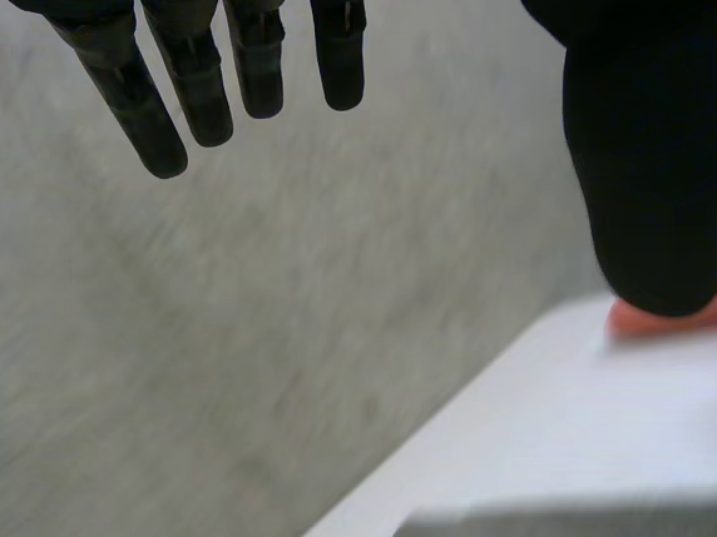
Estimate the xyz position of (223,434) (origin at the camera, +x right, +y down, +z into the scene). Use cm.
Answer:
(-16.5, 20.4, 59.7)

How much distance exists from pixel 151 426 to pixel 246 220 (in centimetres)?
29.3

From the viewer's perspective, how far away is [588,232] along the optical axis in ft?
3.678

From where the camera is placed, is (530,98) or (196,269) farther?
(530,98)

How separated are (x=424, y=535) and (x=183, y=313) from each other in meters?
0.374

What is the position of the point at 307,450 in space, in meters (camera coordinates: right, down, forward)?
(-0.067, 0.240, 0.647)

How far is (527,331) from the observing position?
925 millimetres

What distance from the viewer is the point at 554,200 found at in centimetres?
108.7

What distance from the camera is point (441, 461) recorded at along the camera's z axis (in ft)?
1.976

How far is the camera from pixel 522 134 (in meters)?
1.088

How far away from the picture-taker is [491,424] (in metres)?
0.623

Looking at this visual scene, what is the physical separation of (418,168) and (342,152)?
15.6 centimetres

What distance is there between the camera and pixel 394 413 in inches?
28.74

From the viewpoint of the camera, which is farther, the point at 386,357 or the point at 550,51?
the point at 550,51

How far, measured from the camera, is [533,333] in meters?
0.887

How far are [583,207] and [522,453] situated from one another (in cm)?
78.6

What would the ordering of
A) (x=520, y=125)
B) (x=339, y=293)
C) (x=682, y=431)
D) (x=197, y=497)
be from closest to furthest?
(x=682, y=431) → (x=197, y=497) → (x=339, y=293) → (x=520, y=125)

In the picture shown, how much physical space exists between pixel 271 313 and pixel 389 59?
555 mm

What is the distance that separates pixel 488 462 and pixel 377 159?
0.519m

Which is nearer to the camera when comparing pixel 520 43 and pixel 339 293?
pixel 339 293

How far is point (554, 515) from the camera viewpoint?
403 mm

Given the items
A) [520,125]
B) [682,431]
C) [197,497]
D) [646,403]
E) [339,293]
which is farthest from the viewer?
[520,125]

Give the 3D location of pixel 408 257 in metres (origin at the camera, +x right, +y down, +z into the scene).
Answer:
(0.082, -0.019, 0.826)
